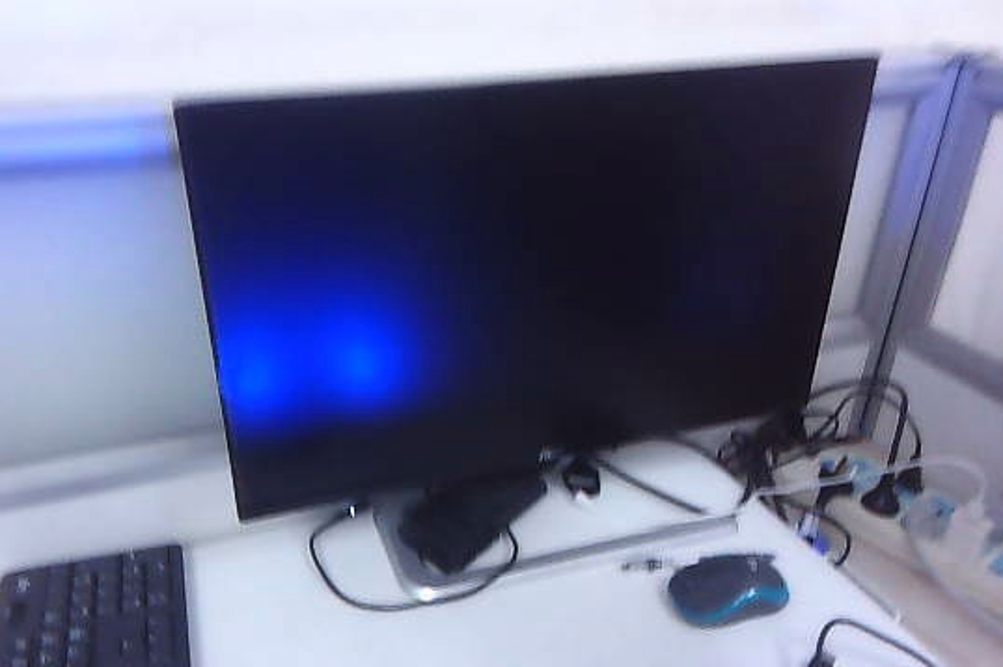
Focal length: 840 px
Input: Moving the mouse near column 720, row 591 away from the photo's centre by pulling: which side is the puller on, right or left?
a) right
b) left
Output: a
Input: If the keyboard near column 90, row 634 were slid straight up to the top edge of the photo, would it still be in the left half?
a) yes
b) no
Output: a
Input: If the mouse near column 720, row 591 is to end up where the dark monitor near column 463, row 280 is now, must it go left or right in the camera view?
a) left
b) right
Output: a
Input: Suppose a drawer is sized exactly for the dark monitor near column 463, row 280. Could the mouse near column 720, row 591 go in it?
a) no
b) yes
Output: b
